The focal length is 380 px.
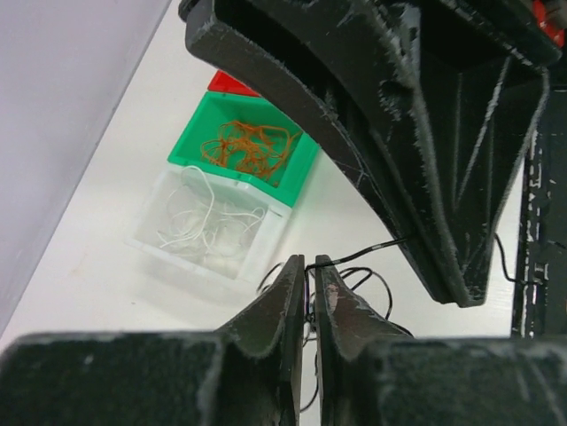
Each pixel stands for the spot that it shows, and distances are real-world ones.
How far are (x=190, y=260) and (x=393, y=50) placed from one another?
451mm

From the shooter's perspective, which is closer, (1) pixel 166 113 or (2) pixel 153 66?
(1) pixel 166 113

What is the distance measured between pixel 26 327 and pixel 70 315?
3.40 inches

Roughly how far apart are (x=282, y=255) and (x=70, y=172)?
463 millimetres

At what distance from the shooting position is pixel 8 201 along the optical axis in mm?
640

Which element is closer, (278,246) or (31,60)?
(278,246)

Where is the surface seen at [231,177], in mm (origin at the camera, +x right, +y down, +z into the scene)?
(-62, -43, 473)

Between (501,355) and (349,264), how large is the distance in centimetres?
43.1

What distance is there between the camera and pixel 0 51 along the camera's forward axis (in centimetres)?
61.0

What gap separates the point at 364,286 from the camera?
0.437m

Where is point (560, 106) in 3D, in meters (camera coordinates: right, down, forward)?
(0.331, -0.127, 0.429)

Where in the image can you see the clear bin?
(265, 240)

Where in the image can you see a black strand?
(367, 248)

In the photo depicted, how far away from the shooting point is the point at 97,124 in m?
0.757

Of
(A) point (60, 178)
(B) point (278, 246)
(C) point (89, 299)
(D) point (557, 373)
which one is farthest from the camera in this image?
(A) point (60, 178)

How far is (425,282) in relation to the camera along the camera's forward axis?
127 mm

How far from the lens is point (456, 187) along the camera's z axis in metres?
0.109

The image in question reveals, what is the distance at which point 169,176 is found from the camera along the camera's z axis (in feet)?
1.711

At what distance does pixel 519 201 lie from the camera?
0.407m
